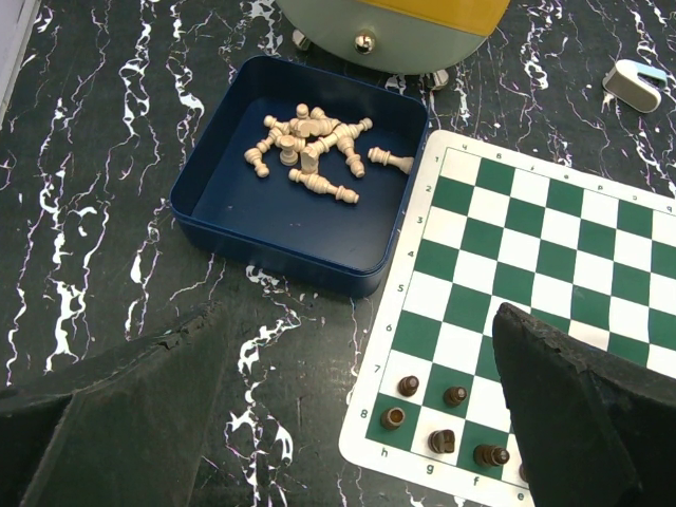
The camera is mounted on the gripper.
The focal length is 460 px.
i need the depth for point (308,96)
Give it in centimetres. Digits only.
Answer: 46.1
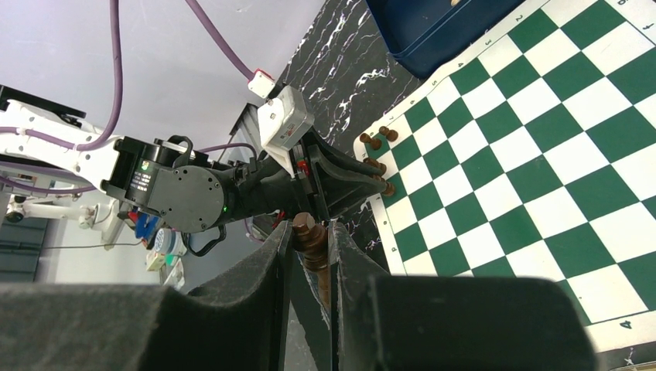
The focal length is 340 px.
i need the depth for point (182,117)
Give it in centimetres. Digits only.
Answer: 76.1
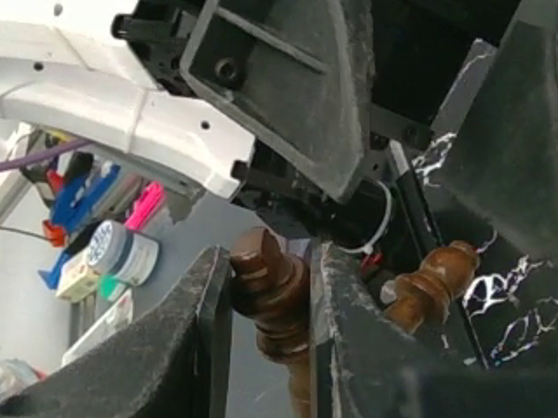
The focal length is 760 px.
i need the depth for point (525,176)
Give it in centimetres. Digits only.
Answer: 21.7
